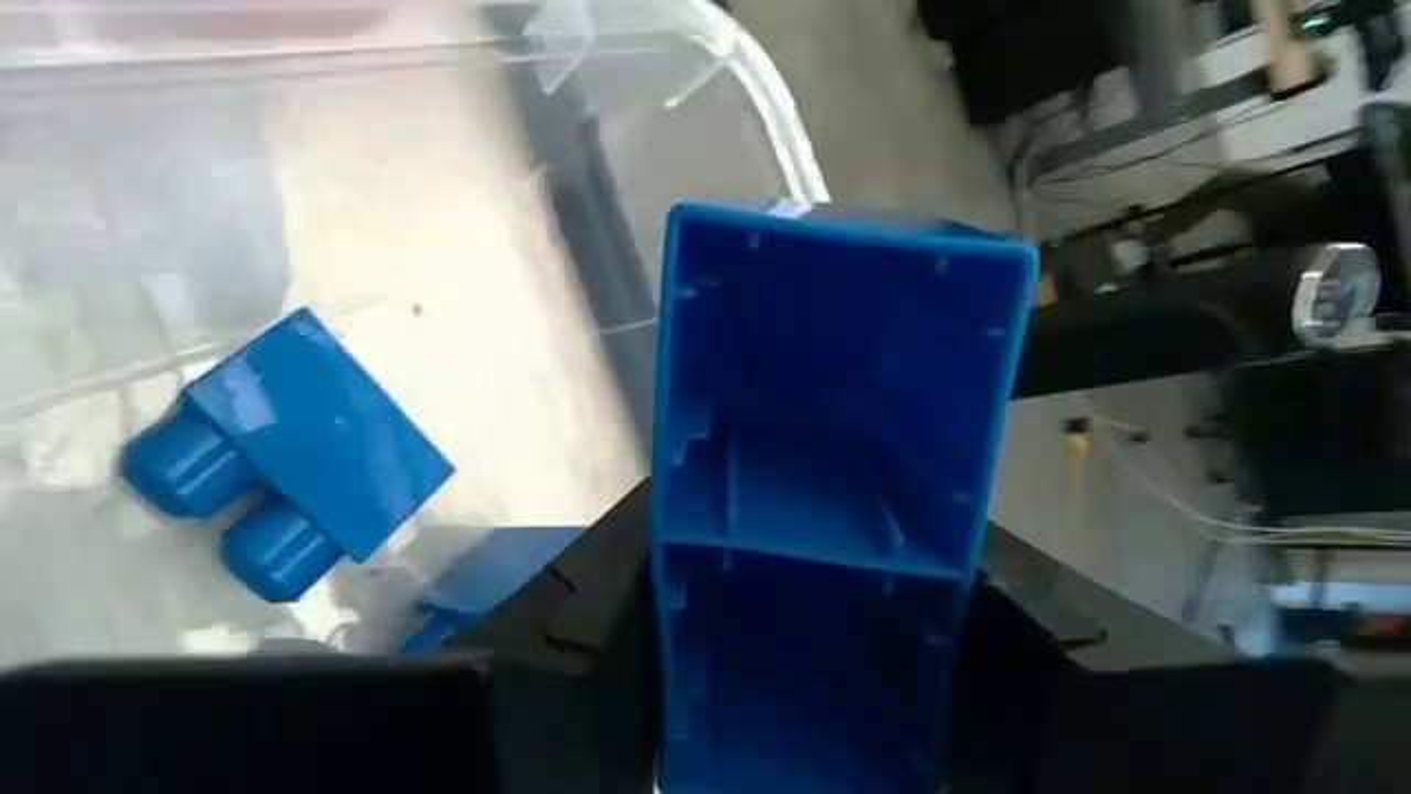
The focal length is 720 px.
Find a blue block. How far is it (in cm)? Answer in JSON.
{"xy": [287, 431], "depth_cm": 19.8}
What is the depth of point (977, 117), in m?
2.22
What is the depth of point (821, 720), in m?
0.08
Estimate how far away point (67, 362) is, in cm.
19.0
